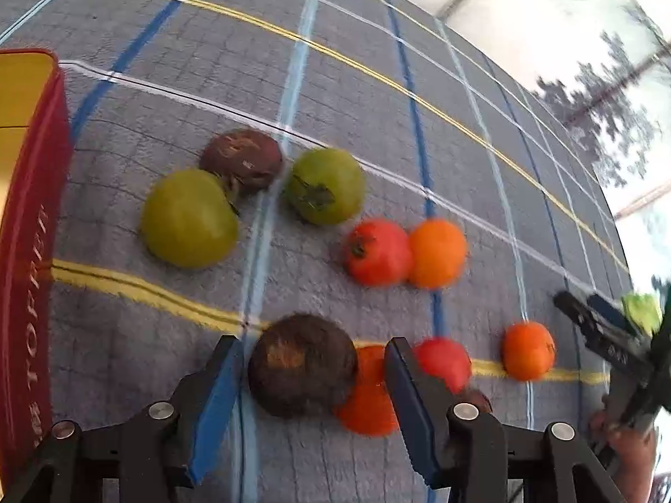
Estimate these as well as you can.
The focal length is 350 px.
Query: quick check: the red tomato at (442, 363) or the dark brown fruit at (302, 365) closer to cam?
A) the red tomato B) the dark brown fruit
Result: B
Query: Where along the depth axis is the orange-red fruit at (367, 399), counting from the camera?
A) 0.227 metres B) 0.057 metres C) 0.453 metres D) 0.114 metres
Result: D
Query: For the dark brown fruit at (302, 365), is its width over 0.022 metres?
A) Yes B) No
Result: A
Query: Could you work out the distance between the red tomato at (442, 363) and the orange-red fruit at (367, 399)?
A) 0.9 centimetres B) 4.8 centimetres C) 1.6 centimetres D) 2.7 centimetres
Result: B
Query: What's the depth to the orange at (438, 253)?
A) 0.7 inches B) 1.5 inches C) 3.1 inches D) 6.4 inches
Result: D
